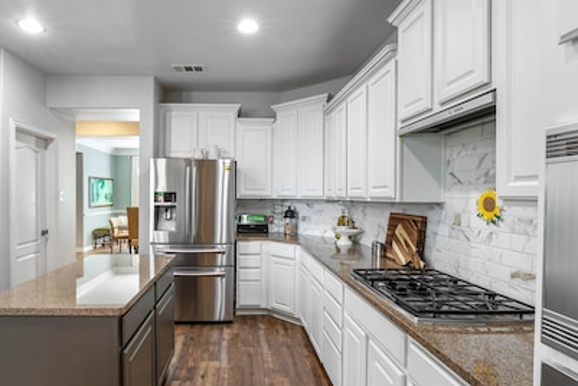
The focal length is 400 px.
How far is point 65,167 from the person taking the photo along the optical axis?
14.7ft

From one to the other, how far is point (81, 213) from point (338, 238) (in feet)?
22.6

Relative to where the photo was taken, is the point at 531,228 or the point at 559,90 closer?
the point at 559,90

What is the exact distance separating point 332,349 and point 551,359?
6.41 ft

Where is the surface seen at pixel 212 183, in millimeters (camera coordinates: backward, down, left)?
(-4119, -97, 826)

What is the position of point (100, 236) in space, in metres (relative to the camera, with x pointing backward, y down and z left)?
(-8.90, 1.04, 4.50)

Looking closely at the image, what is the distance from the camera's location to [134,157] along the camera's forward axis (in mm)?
10568

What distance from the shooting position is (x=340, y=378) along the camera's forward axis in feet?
7.96

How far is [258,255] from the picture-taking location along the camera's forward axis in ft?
14.3

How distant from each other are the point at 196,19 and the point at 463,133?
2.02m

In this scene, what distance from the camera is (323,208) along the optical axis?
4644mm

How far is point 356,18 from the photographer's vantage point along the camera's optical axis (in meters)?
3.06

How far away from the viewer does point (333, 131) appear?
3.92 meters

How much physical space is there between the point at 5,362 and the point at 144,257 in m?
1.38

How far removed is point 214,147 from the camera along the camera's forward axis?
4564 millimetres

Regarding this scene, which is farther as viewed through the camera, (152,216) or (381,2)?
(152,216)

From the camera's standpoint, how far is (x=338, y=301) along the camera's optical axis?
2.52 m

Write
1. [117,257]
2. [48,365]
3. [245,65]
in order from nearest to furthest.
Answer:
[48,365], [117,257], [245,65]

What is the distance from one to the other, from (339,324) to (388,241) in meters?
0.86

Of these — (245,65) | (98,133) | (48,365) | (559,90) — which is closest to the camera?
(559,90)

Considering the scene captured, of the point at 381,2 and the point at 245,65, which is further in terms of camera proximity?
the point at 245,65

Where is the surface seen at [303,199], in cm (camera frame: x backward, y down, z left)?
(-470, 8, -14)

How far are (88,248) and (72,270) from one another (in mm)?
7024
